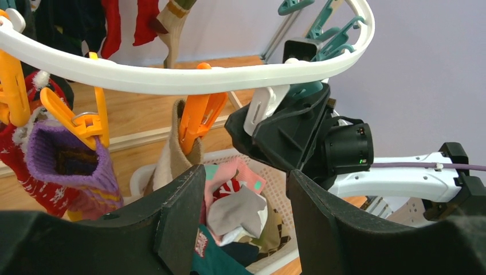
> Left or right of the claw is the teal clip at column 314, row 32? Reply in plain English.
Going by the photo, right.
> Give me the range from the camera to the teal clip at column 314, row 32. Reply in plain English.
303 millimeters from the camera.
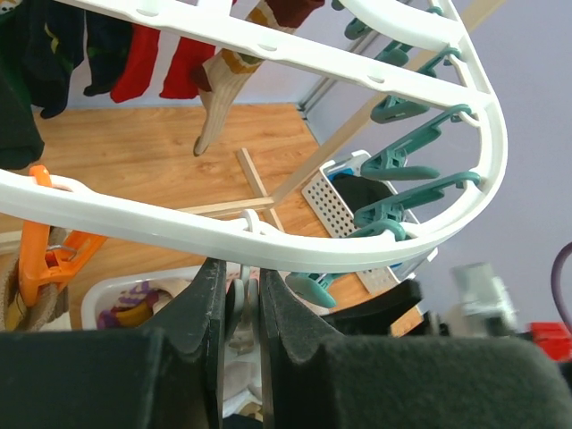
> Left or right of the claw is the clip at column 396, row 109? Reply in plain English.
Going by the photo, right.
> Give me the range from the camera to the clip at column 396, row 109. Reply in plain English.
230 millimeters from the camera.
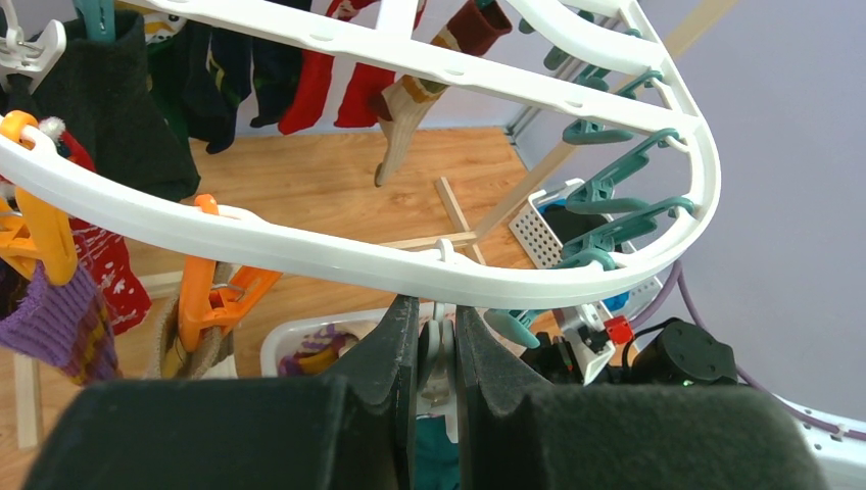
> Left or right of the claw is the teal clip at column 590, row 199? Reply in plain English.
Going by the photo, right.
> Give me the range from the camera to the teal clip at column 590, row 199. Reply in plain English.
229 millimeters from the camera.
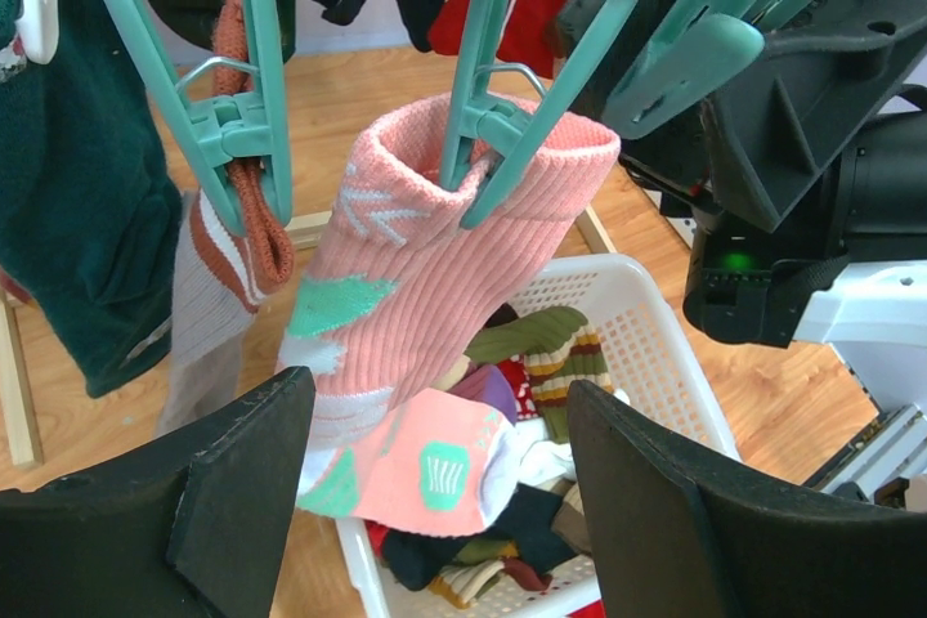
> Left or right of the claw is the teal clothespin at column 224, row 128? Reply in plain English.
Going by the photo, left.
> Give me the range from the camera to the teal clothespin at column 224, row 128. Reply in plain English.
107 millimeters from the camera.
